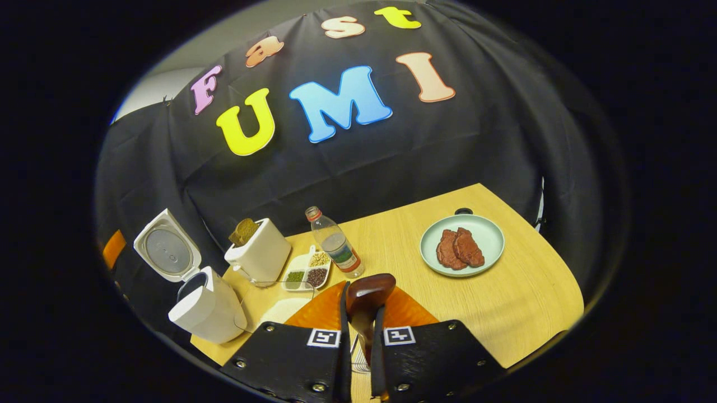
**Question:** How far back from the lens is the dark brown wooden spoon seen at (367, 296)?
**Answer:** Roughly 0.089 meters

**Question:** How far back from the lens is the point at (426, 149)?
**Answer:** Roughly 0.633 meters

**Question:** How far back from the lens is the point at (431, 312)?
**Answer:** Roughly 0.257 meters

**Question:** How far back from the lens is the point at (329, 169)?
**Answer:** Roughly 0.694 meters

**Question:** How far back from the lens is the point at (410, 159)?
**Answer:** Roughly 0.659 meters

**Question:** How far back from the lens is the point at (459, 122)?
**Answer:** Roughly 0.568 meters

